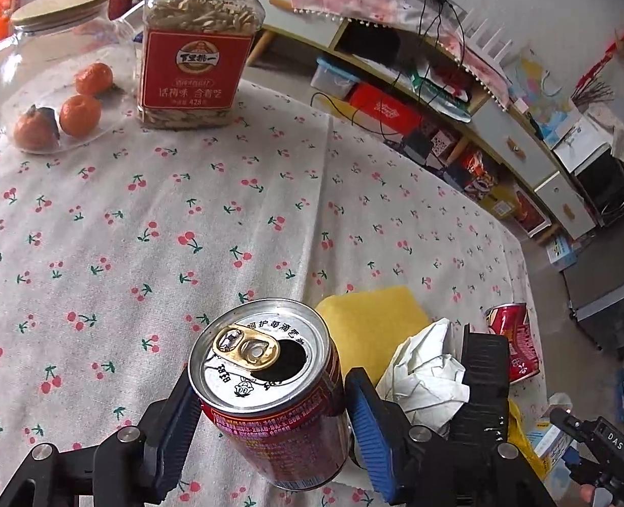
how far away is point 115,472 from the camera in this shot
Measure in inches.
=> 1.8 in
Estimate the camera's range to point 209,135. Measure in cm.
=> 25.7 cm
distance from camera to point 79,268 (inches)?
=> 6.1 in
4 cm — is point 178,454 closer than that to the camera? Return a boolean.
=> False
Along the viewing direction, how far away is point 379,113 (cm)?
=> 111.1 cm
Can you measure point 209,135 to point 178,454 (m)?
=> 0.256 m
